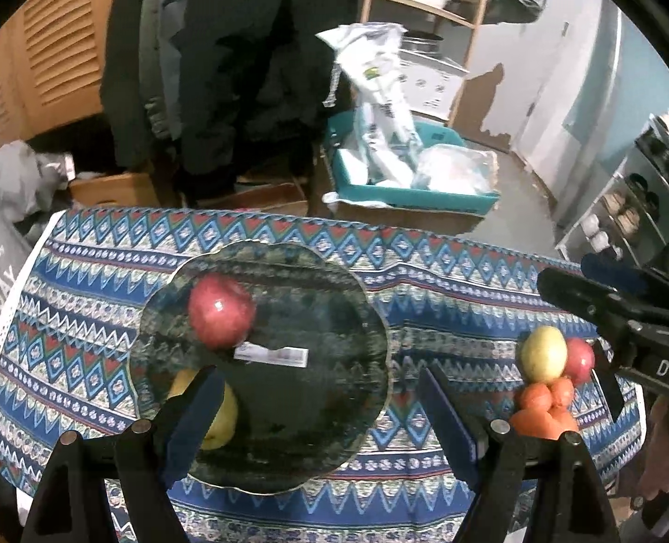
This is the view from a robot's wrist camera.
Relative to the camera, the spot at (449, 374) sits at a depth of 10.8 in.
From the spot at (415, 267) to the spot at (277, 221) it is 7.2 in.
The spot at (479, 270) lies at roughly 14.7 in from the camera.
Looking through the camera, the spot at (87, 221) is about 12.2 in away.
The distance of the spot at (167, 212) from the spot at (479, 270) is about 17.6 in.
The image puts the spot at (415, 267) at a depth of 13.2 in.
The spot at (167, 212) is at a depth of 13.4 in.
